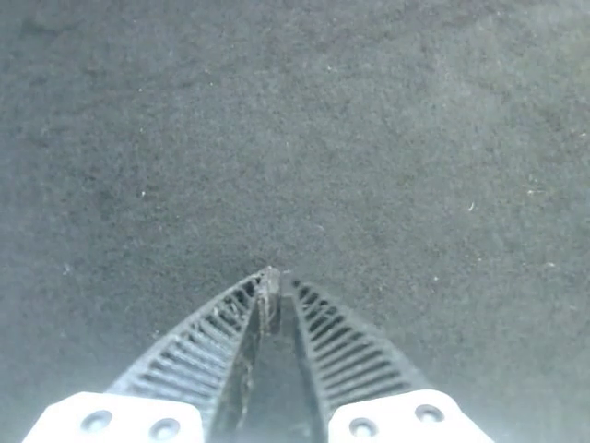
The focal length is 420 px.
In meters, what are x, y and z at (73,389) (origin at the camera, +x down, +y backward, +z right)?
(0.067, -0.160, -0.083)

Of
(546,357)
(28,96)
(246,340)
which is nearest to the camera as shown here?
(246,340)

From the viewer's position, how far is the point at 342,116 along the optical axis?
0.16 metres

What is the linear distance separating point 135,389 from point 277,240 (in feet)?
0.27

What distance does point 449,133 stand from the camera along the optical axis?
155mm

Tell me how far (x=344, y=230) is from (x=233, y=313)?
0.199ft

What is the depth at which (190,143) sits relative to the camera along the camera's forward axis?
0.17m

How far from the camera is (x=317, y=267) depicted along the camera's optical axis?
0.15 metres

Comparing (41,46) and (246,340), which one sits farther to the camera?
(41,46)

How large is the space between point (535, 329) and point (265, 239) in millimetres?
96

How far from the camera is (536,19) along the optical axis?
159 mm

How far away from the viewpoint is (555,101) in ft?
0.50

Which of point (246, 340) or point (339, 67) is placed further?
point (339, 67)

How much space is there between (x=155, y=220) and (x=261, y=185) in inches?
1.79

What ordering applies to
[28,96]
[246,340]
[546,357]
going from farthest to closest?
[28,96], [546,357], [246,340]

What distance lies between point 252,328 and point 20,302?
119mm

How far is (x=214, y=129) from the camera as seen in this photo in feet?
0.57

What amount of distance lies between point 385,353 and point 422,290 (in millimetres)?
60

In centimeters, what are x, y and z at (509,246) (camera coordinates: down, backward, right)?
(1.1, -14.3, 7.5)

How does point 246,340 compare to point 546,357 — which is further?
point 546,357

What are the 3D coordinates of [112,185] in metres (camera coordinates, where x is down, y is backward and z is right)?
(-0.013, -0.176, -0.074)

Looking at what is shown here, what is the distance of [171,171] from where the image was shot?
0.17m

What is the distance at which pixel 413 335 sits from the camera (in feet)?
0.47
